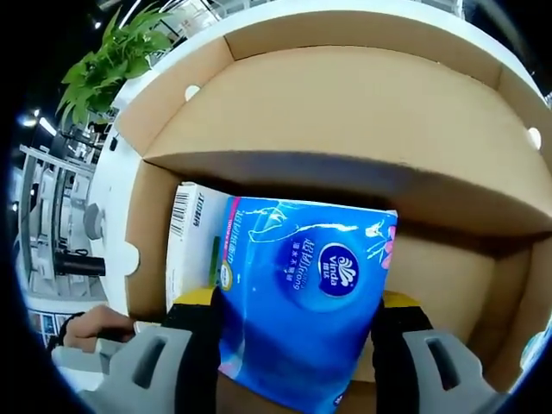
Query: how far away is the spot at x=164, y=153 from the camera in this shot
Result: about 9 cm
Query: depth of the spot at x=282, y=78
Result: about 9 cm
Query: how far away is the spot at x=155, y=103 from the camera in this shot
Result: about 10 cm
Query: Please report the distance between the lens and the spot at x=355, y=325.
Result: about 7 cm
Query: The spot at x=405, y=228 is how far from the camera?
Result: about 12 cm
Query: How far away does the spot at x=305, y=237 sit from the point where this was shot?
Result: about 8 cm
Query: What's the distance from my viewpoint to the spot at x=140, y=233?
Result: about 10 cm
